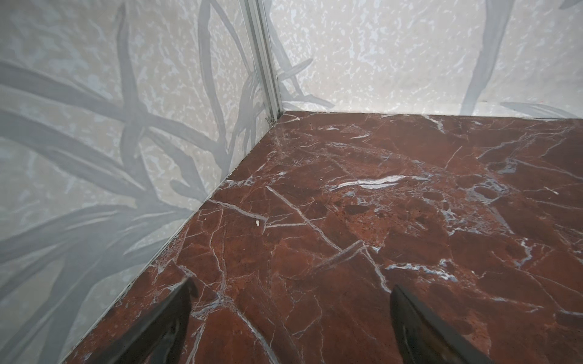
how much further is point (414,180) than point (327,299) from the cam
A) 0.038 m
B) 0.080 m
B
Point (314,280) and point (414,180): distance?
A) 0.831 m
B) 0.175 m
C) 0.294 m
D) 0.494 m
B
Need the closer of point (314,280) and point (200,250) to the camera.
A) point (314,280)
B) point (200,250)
A
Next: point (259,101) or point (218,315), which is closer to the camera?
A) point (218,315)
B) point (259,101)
A
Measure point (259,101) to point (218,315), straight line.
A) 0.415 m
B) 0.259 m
A
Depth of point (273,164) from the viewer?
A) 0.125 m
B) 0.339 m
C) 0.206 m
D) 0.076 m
B
